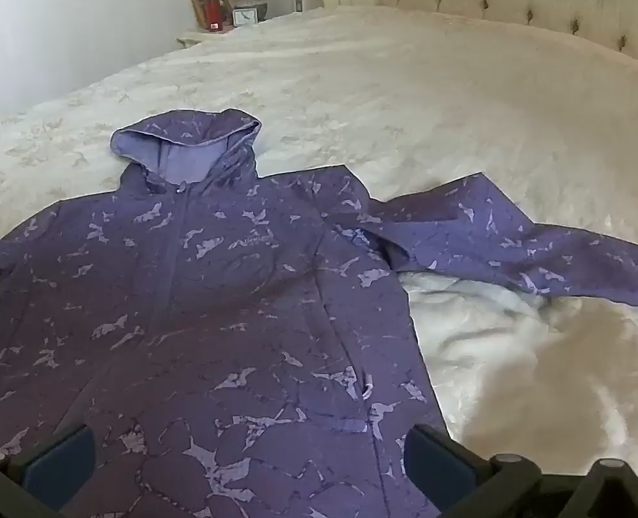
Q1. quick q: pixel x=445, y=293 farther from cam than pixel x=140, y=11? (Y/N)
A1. N

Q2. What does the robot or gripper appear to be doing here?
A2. It seems to be handling or folding a garment that is spread out flat.

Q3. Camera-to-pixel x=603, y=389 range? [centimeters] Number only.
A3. 29.4

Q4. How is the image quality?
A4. Somewhat soft and grainy, with fairly dim indoor light.

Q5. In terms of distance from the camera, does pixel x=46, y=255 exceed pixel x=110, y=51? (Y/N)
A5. N

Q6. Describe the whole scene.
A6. A purple hooded jacket with a pale pattern lies spread out on a bed with a cream cover, with one sleeve stretched to the right. Two dark gripper fingers with blue pads reach in from the bottom corners. Behind the bed are part of a tufted headboard, a plain wall and a small bedside surface holding a few items, including a clock.

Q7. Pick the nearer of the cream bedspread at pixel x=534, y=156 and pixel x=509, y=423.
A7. pixel x=509, y=423

